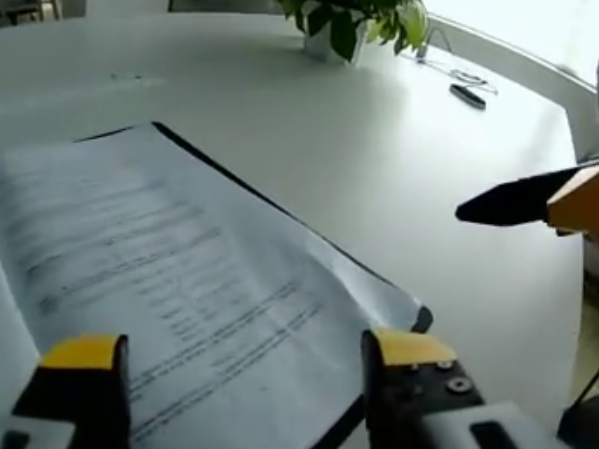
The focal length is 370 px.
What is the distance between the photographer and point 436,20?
6.294ft

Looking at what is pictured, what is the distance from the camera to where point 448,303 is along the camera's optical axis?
0.244 metres

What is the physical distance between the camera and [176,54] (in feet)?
1.885

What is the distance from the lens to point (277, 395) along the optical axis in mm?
155

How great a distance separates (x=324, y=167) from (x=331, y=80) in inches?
12.92

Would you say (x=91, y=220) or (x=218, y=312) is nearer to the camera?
(x=218, y=312)

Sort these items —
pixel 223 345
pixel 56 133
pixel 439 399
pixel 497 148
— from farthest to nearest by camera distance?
pixel 497 148
pixel 56 133
pixel 223 345
pixel 439 399

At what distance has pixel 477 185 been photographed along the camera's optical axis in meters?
0.406

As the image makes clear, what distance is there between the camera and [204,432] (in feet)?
0.435

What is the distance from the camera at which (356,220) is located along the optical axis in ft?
0.983

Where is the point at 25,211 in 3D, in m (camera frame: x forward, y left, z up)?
(0.192, 0.177, 0.002)

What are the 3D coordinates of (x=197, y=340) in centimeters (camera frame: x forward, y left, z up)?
(16.7, 4.7, -5.7)

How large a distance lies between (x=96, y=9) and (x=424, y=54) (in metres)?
2.309

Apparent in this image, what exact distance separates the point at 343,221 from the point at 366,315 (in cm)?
10.6

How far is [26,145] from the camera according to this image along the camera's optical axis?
268mm

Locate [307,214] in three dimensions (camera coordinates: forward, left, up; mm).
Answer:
(290, -6, 7)

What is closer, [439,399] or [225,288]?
[439,399]

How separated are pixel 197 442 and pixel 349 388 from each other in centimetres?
7.4

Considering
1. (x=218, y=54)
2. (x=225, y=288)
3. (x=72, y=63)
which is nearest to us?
(x=225, y=288)

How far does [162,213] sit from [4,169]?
0.139 m

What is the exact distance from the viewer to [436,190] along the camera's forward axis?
1.215ft

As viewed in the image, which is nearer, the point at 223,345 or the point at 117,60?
the point at 223,345

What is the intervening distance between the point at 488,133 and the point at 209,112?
49.7 centimetres
